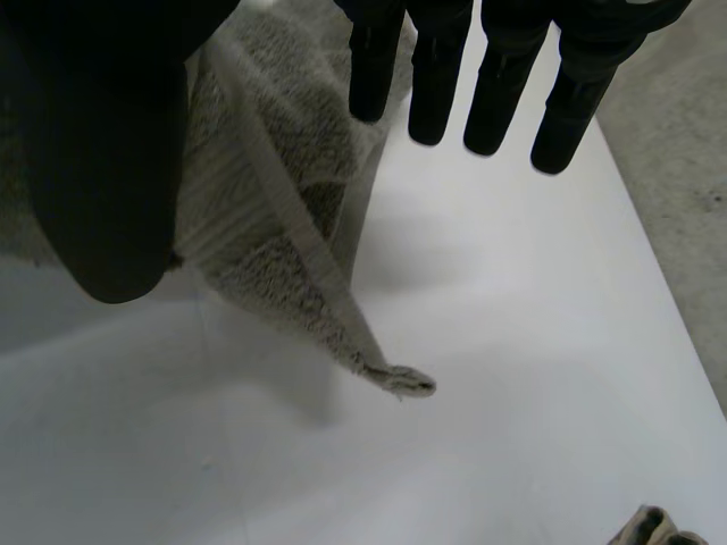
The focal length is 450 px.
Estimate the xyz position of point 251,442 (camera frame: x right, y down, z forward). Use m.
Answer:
(-0.044, 0.071, 0.183)

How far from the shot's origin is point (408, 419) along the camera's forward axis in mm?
233

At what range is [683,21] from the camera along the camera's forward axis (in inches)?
19.44

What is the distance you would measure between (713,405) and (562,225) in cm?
28.3

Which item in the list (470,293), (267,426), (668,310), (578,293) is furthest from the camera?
(668,310)

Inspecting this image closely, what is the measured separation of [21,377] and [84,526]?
2.08 inches

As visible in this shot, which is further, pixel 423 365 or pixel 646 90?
pixel 646 90

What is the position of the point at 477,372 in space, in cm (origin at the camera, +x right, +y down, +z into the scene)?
(7.3, 6.4, 27.6)

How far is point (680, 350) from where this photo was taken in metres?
0.479

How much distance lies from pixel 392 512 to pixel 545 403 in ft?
0.487

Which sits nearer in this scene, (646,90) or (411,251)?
(411,251)

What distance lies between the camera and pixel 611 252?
0.456 metres

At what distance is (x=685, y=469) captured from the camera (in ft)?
1.278

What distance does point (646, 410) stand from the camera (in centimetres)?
38.5

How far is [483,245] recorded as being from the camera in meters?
0.327

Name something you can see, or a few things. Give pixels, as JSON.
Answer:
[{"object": "towel", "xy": [273, 215]}]

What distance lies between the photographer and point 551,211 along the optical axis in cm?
40.9

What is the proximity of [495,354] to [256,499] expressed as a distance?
17.7 centimetres
